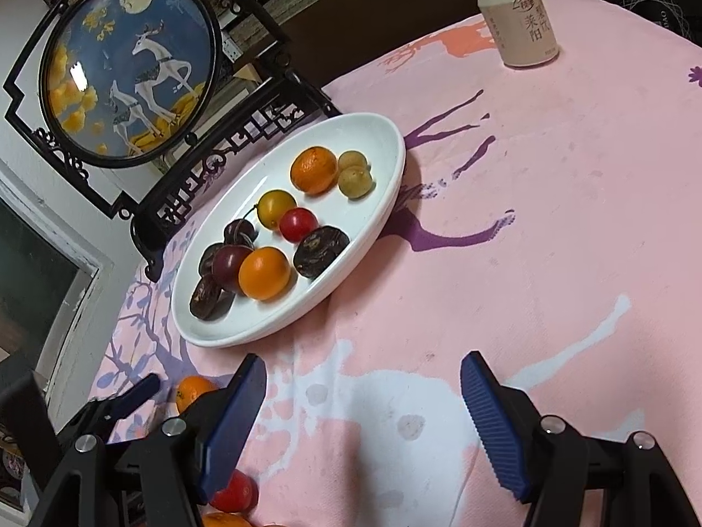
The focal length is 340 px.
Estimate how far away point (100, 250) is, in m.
1.083
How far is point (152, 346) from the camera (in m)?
0.352
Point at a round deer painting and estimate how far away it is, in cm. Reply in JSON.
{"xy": [129, 62], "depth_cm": 32.5}
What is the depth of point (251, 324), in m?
0.249
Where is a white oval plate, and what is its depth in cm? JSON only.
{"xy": [371, 134], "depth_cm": 28.9}
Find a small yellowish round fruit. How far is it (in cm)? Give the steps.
Position in the image: (356, 182)
Edges: (340, 189), (370, 174)
Size in pixels = √((370 − 340)² + (189 − 174)²) = 34 px
Actual size ≈ 2.6 cm
Depth = focal length × actual size ÷ size in pixels = 340 × 2.6 ÷ 34 = 26.0 cm
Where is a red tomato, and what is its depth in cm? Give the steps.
Position in the image: (298, 222)
Edges: (282, 236), (310, 212)
Size in pixels = √((310 − 282)² + (236 − 212)²) = 37 px
Actual size ≈ 2.9 cm
Depth = focal length × actual size ÷ size in pixels = 340 × 2.9 ÷ 37 = 26.6 cm
